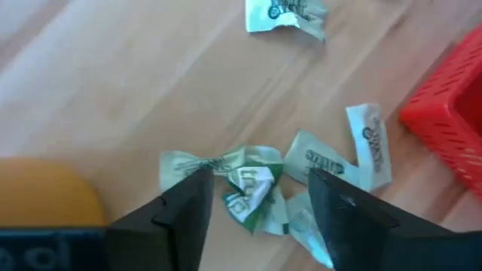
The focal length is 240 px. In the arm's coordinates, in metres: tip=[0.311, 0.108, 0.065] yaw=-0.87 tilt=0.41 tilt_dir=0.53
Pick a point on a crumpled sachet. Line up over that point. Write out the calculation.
Crumpled sachet: at (252, 189)
Spot straight below the gripper: (253, 171)
Error right in the picture: about 0.000 m
Error up in the picture: about -0.011 m
Picture right, in the arm's axes = (cos(yaw), sin(yaw)) = (cos(-0.87), sin(-0.87)) = (0.645, -0.764)
Picture up, in the arm's axes = (-sin(yaw), cos(yaw)) = (0.764, 0.645)
Move = error right * picture right + error up * picture up = 0.000 * (0.645, -0.764) + (-0.011) * (0.764, 0.645) = (-0.008, -0.007) m
New position = tip + move = (0.311, 0.108) + (-0.008, -0.007) = (0.303, 0.101) m
Distance to move = sqrt((-0.008)^2 + (-0.007)^2) = 0.011 m
Lined up to begin with (within 0.02 m)? 0.011 < 0.02, so yes
